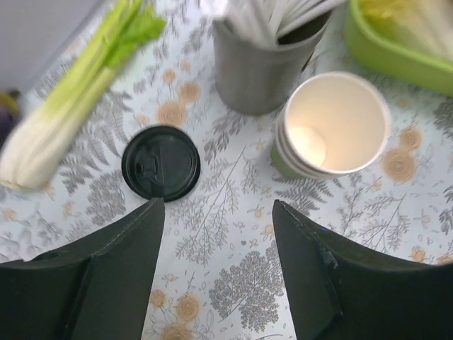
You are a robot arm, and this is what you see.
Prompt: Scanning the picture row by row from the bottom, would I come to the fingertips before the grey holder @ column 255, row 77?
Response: Yes.

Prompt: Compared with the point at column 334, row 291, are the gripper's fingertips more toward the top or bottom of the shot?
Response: The gripper's fingertips are nearer the top of the shot than the point at column 334, row 291.

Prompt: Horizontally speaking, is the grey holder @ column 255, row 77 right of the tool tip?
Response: Yes.

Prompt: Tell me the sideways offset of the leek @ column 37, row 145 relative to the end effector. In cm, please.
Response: 22.5 cm left, roughly.

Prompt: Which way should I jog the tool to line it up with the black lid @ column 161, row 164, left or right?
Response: From what I can see, left.

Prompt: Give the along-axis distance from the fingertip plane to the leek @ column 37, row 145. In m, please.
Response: Something like 0.158 m.

